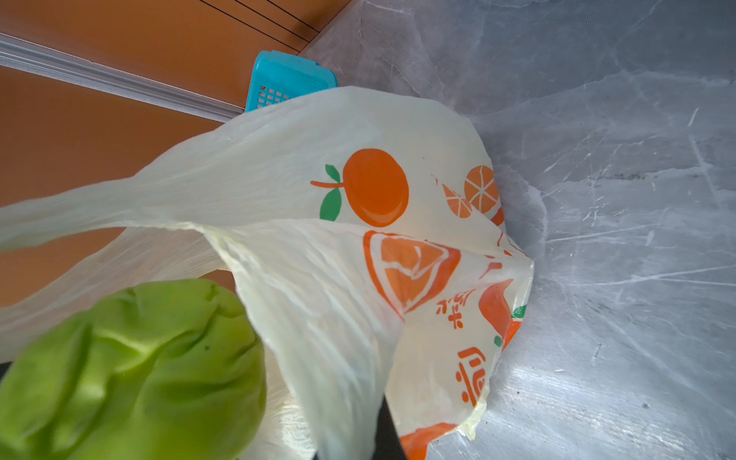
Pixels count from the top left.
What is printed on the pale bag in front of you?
Orange fruit and orange writing

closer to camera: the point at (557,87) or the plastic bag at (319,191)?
plastic bag at (319,191)

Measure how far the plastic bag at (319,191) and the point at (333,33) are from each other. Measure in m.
0.467

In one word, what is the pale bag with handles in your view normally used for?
Carrying

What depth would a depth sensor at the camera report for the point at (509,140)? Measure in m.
0.272

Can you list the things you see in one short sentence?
I see a pale plastic bag with printed fruit, a wrinkled light green object, a turquoise item with small holes, an orange-brown panelled surface and a scuffed grey surface.

